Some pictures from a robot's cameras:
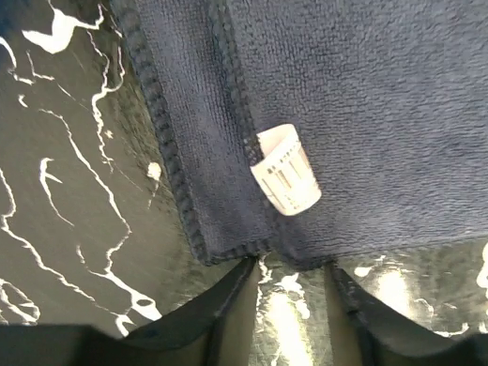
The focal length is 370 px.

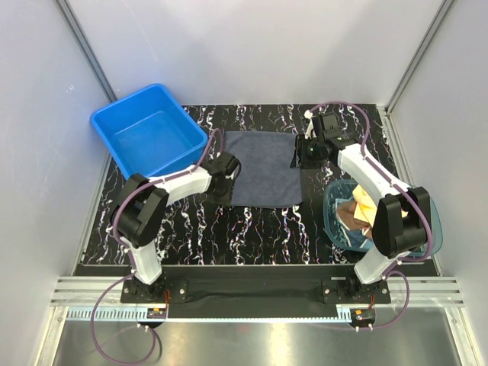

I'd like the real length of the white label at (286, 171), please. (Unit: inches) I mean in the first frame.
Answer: about 1.2 inches
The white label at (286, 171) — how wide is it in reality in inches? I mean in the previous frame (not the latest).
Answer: about 0.7 inches
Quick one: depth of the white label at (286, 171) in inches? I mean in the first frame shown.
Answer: about 4.6 inches
